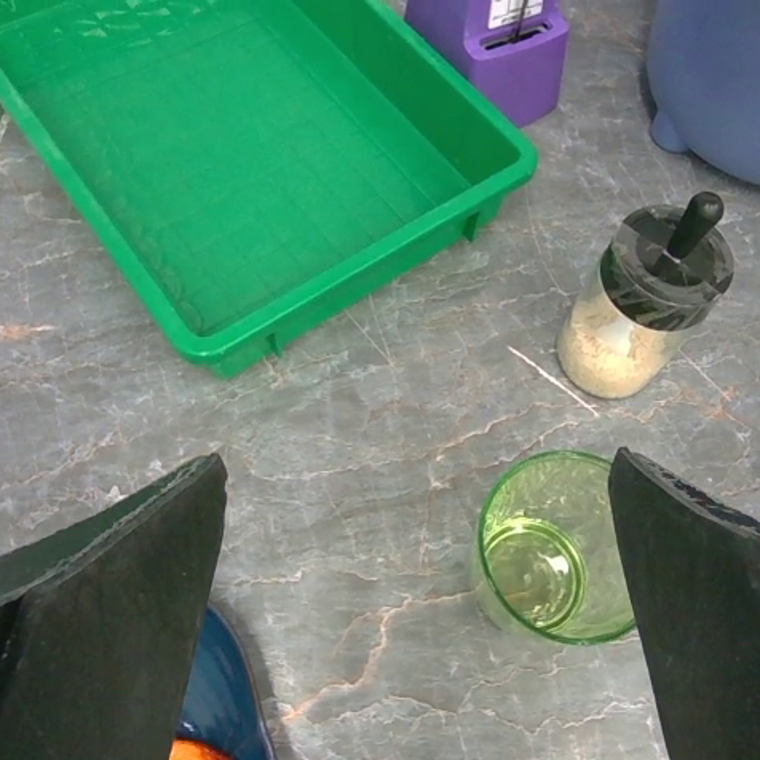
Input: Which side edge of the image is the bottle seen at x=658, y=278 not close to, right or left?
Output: Left
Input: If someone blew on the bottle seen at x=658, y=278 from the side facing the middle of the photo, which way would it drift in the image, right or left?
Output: Right
